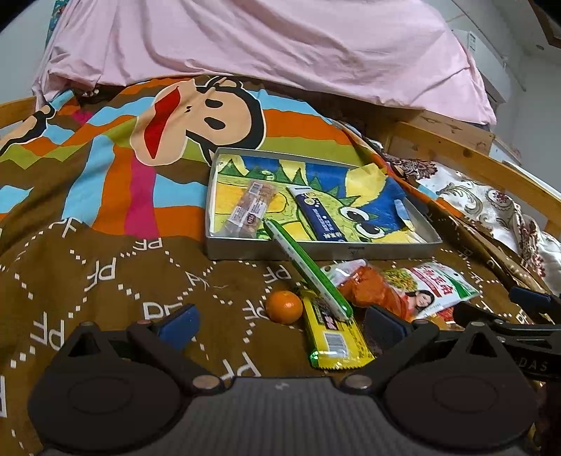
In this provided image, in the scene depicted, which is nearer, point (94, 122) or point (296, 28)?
point (94, 122)

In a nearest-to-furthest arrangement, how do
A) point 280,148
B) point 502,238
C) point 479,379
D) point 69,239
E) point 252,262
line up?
point 479,379, point 69,239, point 252,262, point 502,238, point 280,148

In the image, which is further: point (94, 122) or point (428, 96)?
point (428, 96)

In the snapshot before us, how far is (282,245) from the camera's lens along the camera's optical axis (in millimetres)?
264

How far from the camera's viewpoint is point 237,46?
55.8cm

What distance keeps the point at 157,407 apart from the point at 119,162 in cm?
36.1

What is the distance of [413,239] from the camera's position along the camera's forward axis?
15.72 inches

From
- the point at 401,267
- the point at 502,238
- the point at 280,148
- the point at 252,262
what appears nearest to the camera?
the point at 252,262

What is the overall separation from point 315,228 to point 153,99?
1.448 ft

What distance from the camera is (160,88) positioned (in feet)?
1.58

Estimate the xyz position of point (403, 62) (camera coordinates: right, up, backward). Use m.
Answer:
(0.379, 0.565, -0.602)

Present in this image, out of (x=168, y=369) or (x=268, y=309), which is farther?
(x=268, y=309)

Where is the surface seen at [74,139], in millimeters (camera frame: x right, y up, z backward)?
(-358, 179, -313)

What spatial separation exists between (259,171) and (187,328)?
40.2 centimetres

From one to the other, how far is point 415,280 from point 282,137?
16.15 inches

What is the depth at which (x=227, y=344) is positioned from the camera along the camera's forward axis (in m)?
0.18

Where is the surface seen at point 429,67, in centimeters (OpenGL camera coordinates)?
(48.1, 57.8, -60.4)

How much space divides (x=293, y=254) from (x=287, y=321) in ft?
0.22

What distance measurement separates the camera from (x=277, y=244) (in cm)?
27.1

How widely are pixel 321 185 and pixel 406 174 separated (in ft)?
0.92

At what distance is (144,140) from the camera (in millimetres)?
370

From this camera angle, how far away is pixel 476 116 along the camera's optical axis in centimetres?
64.2

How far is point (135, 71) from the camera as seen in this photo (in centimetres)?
51.2
